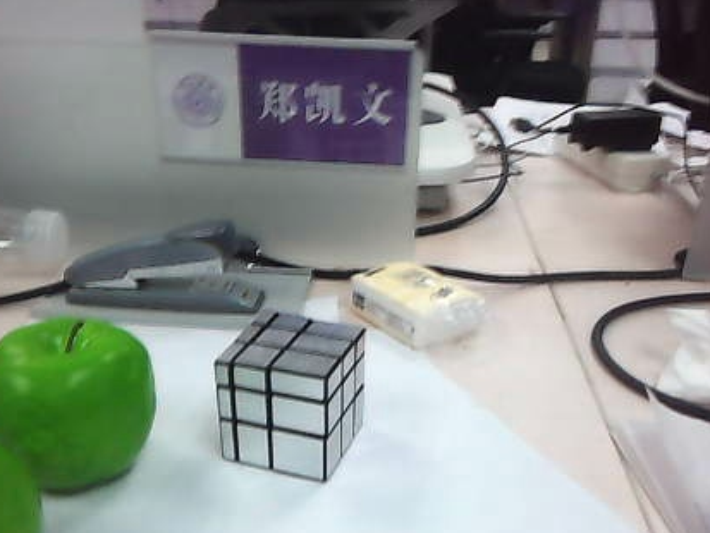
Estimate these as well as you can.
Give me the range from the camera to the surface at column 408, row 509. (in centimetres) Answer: I'd estimate 35.0 centimetres.
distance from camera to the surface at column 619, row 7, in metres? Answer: Roughly 3.523 metres.
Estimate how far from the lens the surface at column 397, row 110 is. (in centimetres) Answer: The camera is 55.3 centimetres from the surface at column 397, row 110.
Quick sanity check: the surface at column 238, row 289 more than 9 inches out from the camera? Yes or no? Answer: Yes
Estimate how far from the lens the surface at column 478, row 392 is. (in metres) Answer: Estimated at 0.445 metres.
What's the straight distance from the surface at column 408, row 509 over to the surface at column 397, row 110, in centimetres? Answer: About 29.8 centimetres, straight-line.
